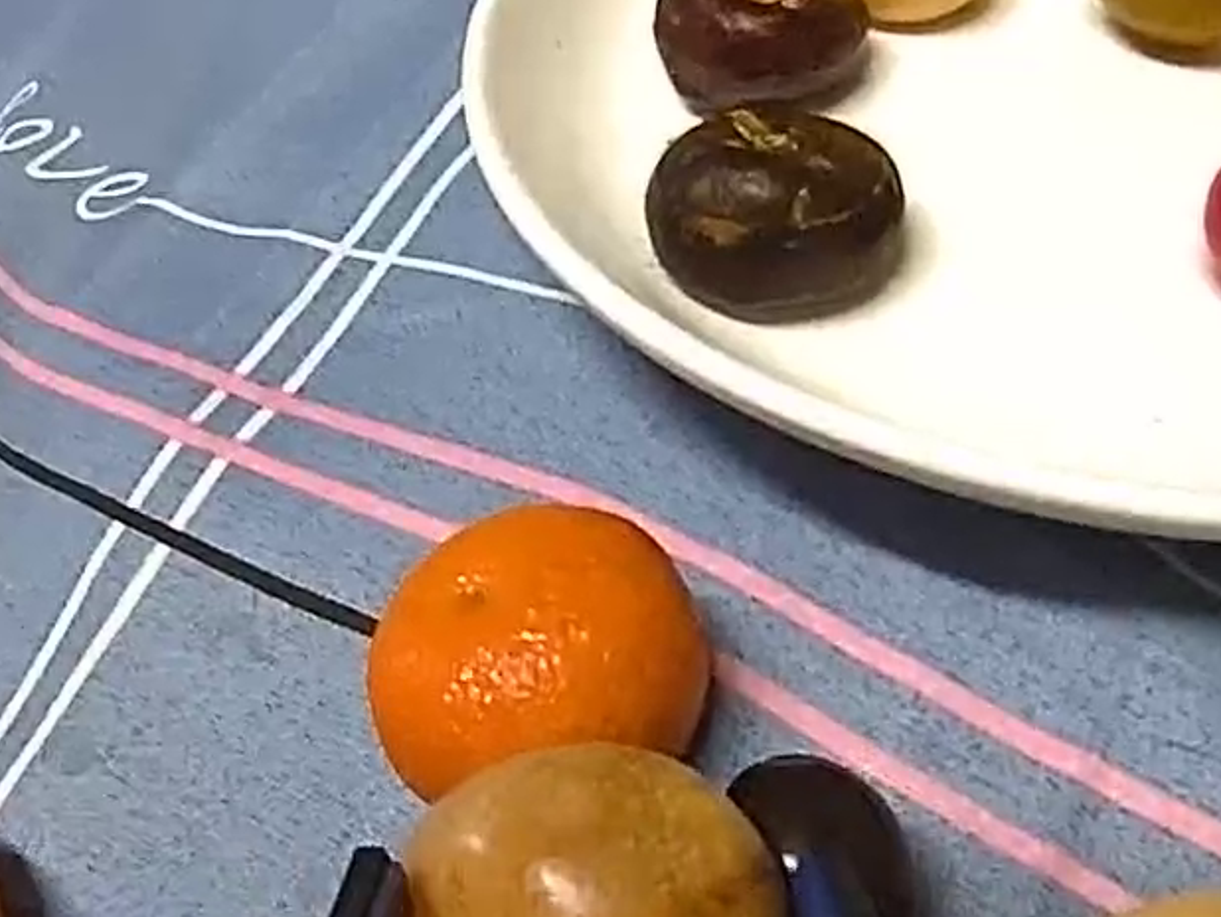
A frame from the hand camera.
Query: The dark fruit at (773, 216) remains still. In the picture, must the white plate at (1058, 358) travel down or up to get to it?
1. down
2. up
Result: 2
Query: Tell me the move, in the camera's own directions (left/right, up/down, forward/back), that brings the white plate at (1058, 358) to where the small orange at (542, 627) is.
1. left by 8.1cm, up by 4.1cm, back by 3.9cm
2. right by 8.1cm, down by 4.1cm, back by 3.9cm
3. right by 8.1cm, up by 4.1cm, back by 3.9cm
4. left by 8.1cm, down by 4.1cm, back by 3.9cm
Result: 4
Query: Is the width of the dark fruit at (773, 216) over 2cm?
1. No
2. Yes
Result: 2
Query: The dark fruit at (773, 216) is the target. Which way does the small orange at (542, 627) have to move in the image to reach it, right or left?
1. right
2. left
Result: 1
